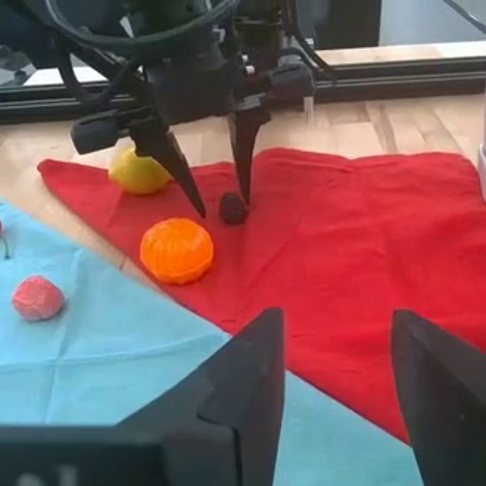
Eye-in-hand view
When the lemon and the orange at [175, 240] are compared by camera distance, the farther is the lemon.
For the orange at [175, 240], the width is 2 in.
